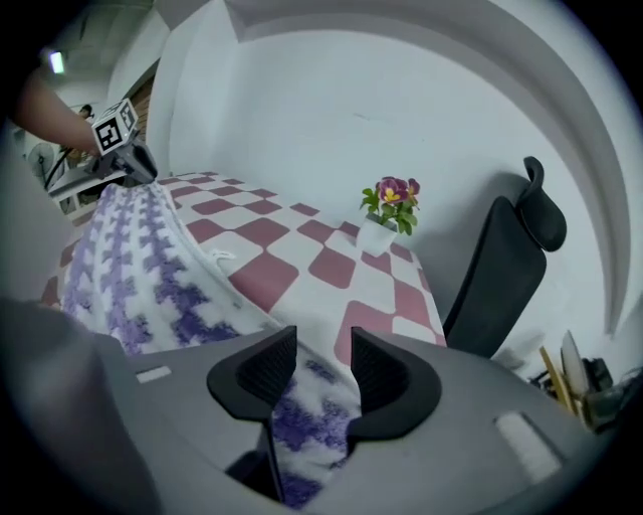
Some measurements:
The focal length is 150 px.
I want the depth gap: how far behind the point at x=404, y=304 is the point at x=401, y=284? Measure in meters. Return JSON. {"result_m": 0.041}
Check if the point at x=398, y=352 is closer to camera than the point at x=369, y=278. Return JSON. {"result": true}
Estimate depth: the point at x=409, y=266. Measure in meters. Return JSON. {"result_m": 0.317}
